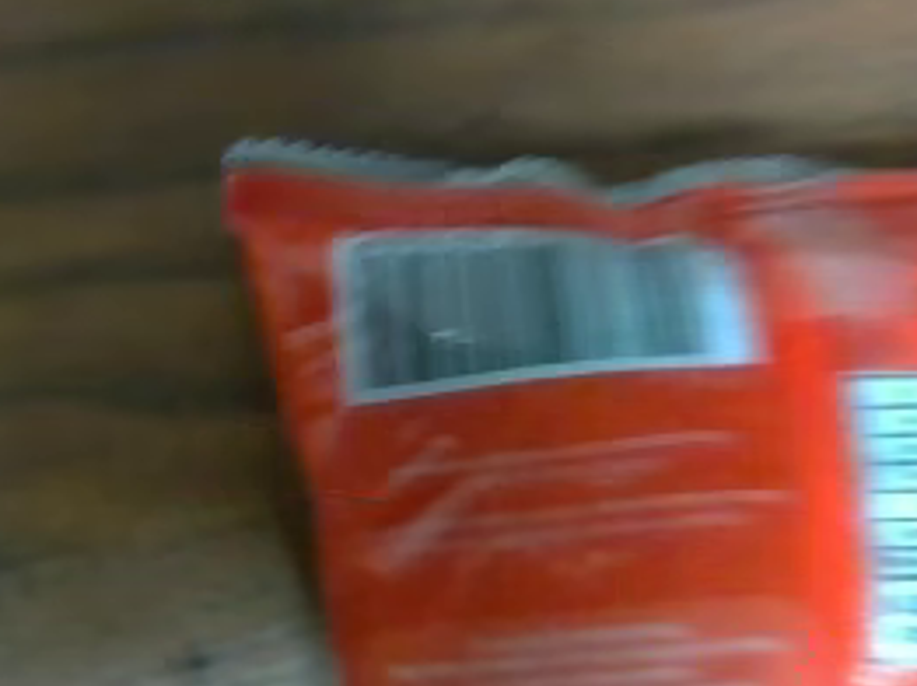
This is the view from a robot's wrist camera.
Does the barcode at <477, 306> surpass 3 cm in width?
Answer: no
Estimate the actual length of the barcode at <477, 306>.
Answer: 4.5 cm
